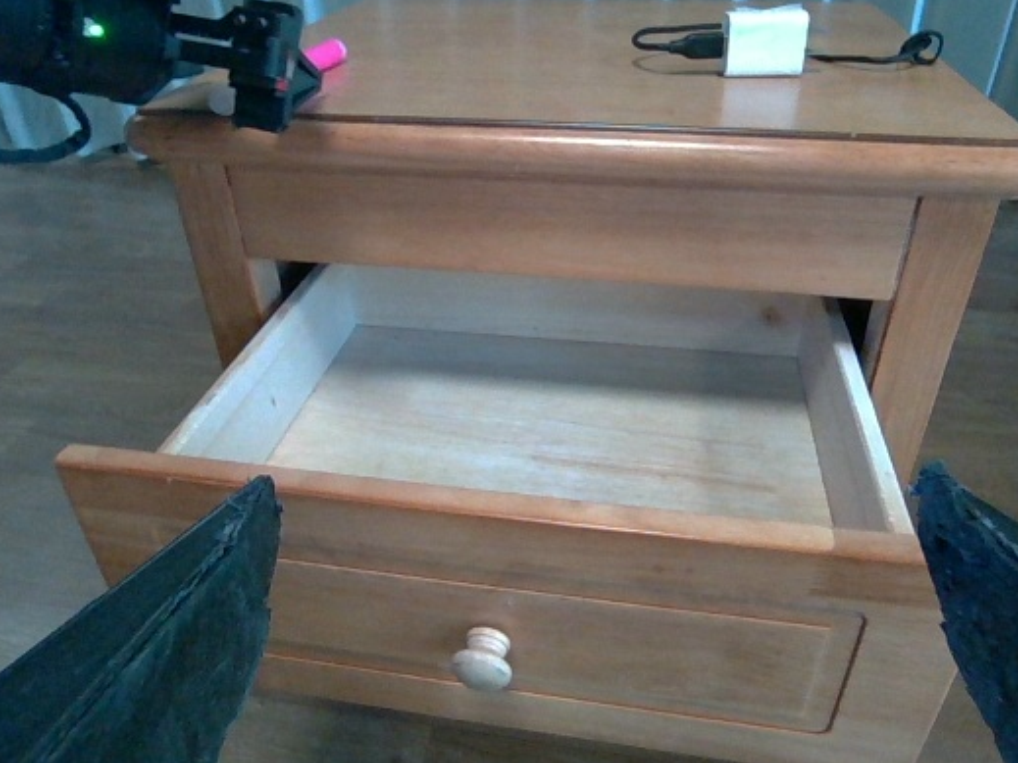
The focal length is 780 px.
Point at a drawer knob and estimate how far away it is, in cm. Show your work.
Location: (483, 669)
Edge pixels: (454, 659), (505, 659)
Span in pixels = 505 − 454 = 51 px
Real span ≈ 2.1 cm
Distance = focal length × real span ÷ span in pixels = 780 × 2.1 ÷ 51 = 32.1 cm
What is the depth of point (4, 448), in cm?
96.9
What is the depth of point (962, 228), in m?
0.388
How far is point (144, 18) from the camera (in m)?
0.346
